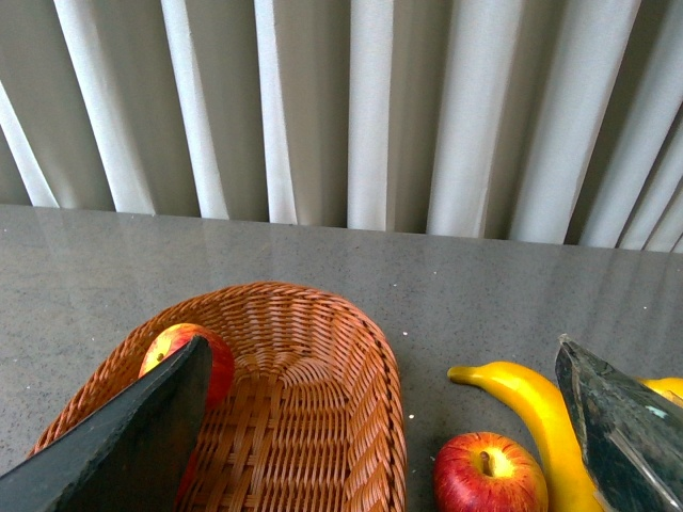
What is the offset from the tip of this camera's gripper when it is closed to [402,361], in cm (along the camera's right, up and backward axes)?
(5.6, -8.2, -34.1)

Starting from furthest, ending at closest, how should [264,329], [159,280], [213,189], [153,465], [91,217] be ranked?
[91,217], [213,189], [159,280], [264,329], [153,465]

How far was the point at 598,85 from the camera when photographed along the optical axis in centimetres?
52.7

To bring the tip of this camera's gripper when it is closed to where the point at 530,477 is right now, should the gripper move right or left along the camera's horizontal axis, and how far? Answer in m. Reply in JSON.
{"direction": "right", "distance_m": 0.113}

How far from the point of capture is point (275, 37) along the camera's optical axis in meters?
0.524

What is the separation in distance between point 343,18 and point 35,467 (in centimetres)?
61.2

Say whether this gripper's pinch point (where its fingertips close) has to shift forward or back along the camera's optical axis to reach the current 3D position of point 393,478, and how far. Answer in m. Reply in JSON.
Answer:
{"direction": "forward", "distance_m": 0.156}

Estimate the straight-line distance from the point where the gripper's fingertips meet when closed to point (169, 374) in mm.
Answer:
46

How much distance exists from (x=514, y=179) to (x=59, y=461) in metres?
0.689

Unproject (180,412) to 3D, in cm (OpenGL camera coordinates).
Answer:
(-3.2, -3.0, -8.5)

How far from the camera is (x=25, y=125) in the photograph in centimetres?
64.8

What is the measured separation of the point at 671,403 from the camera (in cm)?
7.6

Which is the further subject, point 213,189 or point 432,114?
point 213,189

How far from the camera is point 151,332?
1.255ft

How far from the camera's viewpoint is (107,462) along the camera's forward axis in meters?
0.063

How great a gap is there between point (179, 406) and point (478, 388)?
380mm

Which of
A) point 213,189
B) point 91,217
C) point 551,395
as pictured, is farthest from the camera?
point 91,217

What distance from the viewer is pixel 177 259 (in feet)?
2.006

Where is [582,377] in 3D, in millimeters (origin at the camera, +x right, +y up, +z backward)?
(51, -24, -88)

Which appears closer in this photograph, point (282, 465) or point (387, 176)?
point (282, 465)

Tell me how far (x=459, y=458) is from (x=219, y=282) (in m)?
0.383

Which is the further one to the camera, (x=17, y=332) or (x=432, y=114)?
(x=432, y=114)

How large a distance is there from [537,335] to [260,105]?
0.503m

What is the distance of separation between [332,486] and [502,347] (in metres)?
0.251

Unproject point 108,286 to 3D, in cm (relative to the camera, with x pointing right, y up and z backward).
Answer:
(-30.4, -3.2, -55.4)

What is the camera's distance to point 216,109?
2.002 feet

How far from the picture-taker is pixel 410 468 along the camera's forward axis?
0.339 meters
